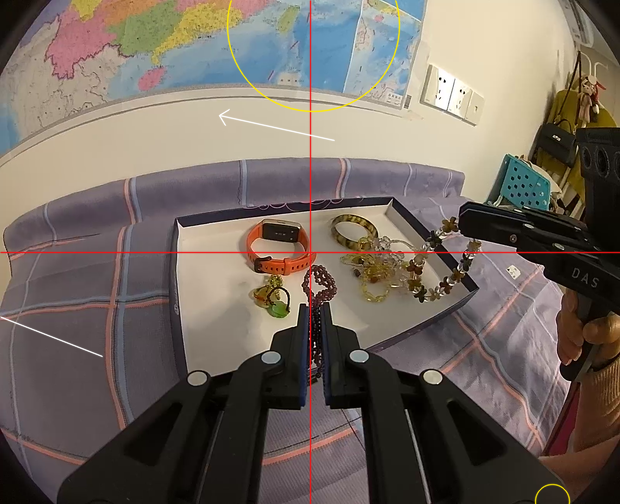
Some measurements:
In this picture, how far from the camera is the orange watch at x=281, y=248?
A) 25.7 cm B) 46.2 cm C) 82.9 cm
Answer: A)
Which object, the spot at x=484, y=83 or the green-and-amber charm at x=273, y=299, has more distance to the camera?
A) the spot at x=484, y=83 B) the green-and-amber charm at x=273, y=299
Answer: A)
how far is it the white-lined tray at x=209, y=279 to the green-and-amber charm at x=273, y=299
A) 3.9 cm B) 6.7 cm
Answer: B)
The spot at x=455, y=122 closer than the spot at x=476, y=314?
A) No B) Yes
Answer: A)
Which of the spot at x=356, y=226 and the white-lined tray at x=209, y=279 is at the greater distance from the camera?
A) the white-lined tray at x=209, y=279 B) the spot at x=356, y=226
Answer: B)
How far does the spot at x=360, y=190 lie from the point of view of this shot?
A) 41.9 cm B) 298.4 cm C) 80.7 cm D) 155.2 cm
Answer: A)
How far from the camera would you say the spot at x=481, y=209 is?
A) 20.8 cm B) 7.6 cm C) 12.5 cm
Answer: C)
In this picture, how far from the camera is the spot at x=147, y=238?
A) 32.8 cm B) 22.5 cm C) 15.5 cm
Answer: B)
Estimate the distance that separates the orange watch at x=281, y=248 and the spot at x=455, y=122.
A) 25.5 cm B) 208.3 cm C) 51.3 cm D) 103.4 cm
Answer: C)
